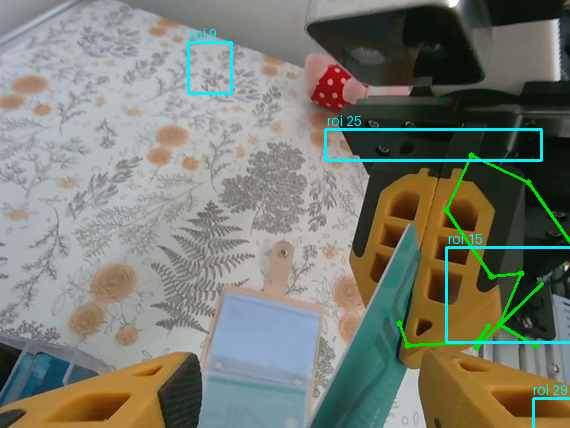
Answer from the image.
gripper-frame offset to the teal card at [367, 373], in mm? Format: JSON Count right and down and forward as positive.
{"right_mm": 17, "down_mm": 12, "forward_mm": 10}

